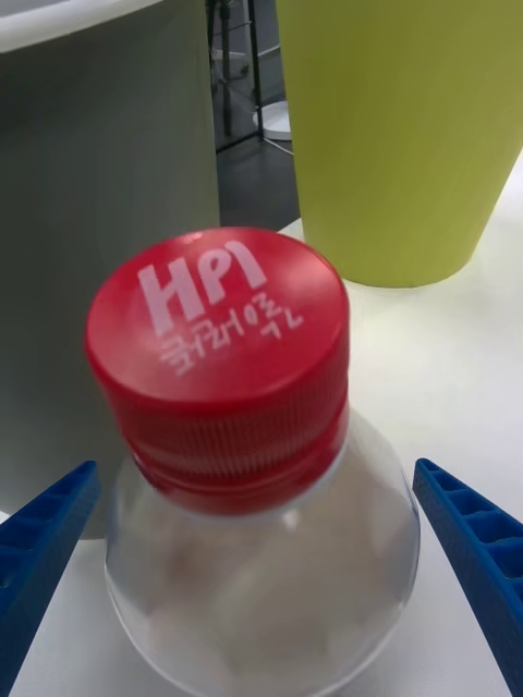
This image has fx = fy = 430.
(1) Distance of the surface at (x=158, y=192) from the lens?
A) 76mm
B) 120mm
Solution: B
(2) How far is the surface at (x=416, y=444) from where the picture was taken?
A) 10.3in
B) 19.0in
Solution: A
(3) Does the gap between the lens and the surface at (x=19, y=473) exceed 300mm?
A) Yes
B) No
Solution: B
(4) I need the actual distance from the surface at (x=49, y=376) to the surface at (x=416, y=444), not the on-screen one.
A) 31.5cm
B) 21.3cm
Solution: B
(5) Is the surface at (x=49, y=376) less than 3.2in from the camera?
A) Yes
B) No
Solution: B
